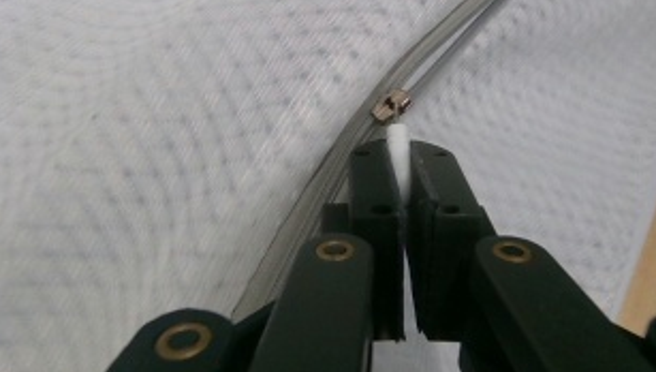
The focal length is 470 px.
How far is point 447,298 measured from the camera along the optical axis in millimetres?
84

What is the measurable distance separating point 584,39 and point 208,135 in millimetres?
173

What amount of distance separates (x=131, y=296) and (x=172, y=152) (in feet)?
0.137

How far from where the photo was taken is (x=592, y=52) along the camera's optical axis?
0.668 feet

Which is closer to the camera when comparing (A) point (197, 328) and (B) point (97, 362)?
(A) point (197, 328)

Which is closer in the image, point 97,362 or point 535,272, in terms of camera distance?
point 535,272

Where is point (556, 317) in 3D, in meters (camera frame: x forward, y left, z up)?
(0.059, -0.031, -0.018)

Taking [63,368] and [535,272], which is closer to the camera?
[535,272]

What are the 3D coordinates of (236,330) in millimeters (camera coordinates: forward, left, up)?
(66, 13, -20)

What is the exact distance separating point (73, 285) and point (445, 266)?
0.096 m

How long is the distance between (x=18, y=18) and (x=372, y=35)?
11.3 cm

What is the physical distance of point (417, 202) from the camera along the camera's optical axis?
9.3 centimetres

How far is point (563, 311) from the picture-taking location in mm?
60

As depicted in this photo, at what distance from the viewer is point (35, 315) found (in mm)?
119

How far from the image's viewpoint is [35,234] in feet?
0.411

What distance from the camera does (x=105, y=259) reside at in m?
0.127

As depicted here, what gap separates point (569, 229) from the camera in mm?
163

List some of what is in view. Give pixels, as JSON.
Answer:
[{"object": "small metal slider", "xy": [389, 103]}]
